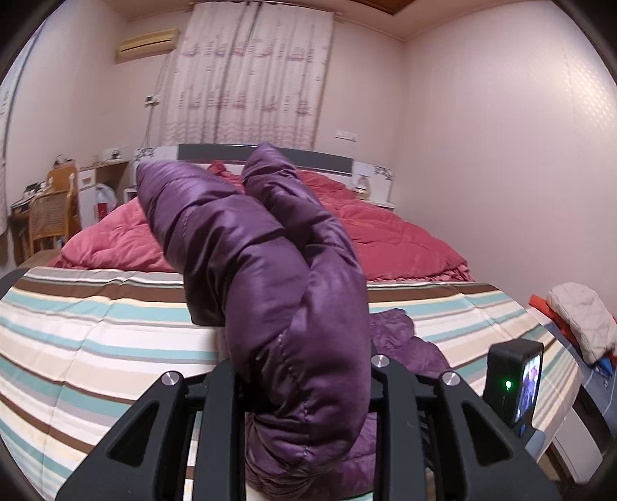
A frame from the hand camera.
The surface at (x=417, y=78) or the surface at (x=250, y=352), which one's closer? The surface at (x=250, y=352).
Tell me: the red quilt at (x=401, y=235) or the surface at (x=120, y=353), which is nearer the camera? The surface at (x=120, y=353).
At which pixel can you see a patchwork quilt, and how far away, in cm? I can't spot any patchwork quilt.
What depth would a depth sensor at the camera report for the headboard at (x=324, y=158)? Around 232 centimeters.
